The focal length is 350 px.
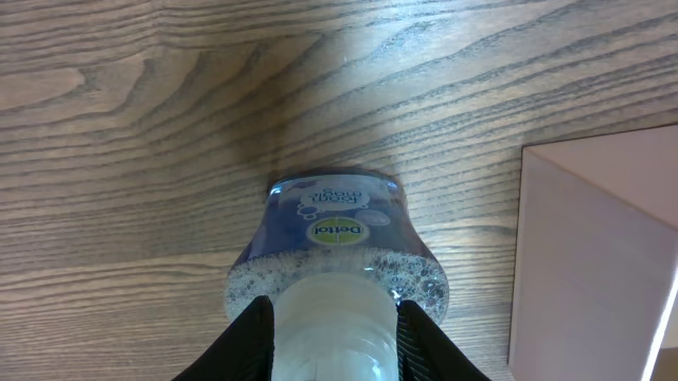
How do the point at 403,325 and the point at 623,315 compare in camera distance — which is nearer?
the point at 403,325

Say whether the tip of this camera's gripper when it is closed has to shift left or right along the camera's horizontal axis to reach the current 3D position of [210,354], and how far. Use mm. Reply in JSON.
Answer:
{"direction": "left", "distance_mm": 23}

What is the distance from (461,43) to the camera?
0.591ft

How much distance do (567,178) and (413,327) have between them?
0.133 meters

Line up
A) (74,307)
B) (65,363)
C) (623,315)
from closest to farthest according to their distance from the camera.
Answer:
(623,315), (74,307), (65,363)

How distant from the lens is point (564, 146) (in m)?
0.193

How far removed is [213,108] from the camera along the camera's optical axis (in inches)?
7.57

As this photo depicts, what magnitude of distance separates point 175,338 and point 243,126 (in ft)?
0.577

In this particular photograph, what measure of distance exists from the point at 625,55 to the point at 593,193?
0.094 m

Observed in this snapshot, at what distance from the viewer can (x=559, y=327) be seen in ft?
0.612

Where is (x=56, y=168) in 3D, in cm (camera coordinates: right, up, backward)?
(-17.1, 1.4, -20.5)

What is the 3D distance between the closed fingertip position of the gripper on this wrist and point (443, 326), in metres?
0.192

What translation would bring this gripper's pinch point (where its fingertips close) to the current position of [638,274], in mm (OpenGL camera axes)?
(112, 3, -32)

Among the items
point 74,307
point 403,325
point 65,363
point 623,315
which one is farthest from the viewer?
point 65,363

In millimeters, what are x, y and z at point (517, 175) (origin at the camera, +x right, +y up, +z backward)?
(108, 10, -210)

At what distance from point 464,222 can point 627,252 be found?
97 mm

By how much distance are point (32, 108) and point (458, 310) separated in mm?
298

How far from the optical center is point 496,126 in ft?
0.649

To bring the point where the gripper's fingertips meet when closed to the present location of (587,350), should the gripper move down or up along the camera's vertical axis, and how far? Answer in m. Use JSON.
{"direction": "down", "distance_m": 0.043}

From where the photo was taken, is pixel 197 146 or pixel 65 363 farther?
pixel 65 363

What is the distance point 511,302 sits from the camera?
24.8 cm

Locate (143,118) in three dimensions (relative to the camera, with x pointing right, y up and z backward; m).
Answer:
(-0.112, 0.042, -0.194)

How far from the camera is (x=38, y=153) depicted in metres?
0.202

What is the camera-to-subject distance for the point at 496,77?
0.187 meters

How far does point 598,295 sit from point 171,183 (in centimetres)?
23.1

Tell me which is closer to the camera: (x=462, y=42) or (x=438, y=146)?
(x=462, y=42)

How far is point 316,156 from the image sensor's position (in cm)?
20.4
